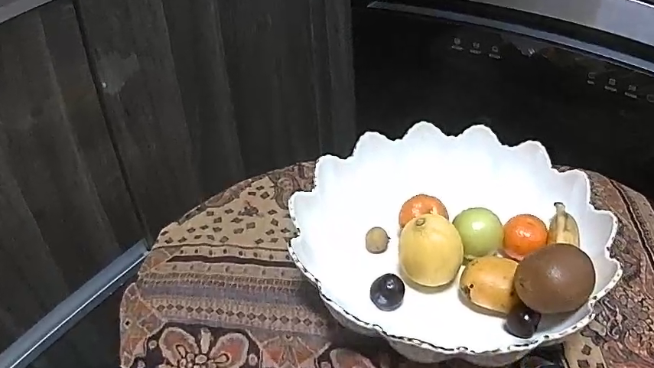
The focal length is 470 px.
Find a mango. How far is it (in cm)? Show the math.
Position in the image: (489, 282)
Edge pixels: (487, 311), (489, 256)
Size in pixels = sqrt((489 - 487)^2 + (311 - 256)^2) = 55 px
Actual size ≈ 4.4 cm
Depth = focal length * actual size / size in pixels = 470 * 4.4 / 55 = 37.6 cm
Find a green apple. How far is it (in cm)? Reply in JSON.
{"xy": [477, 230], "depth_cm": 39.4}
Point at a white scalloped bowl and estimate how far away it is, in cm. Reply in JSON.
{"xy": [334, 193], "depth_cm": 44.5}
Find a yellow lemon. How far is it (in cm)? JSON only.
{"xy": [431, 250], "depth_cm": 36.6}
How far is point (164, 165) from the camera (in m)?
0.54
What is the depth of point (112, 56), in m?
0.43
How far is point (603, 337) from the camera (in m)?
0.35
